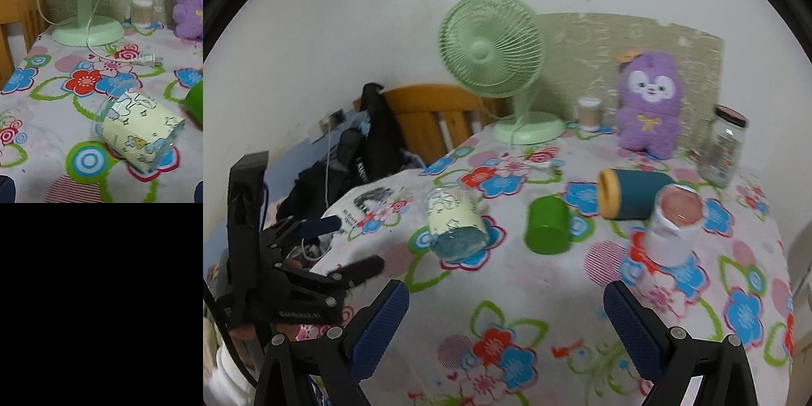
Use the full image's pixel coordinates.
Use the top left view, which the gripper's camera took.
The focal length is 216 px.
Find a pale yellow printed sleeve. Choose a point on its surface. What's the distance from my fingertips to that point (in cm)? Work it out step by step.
Where the fingertips would meet: pixel (103, 172), depth ≈ 13.1 cm
Pale yellow printed sleeve: pixel (138, 131), depth ≈ 19.1 cm
Ahead = object depth - fingertip depth = 19.1 - 13.1 = 6.0 cm
Right of the fingertips ≈ 3.2 cm
Down from the fingertips ≈ -2.1 cm
Total distance = √(ahead² + right² + down²) = √(6.0² + 3.2² + (-2.1)²) = 7.1 cm
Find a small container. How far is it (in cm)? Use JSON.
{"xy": [142, 11], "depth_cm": 50.5}
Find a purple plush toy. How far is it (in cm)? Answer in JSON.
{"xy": [198, 1], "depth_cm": 42.7}
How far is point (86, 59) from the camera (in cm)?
40.2
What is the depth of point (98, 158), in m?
0.236
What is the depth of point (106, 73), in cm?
36.3
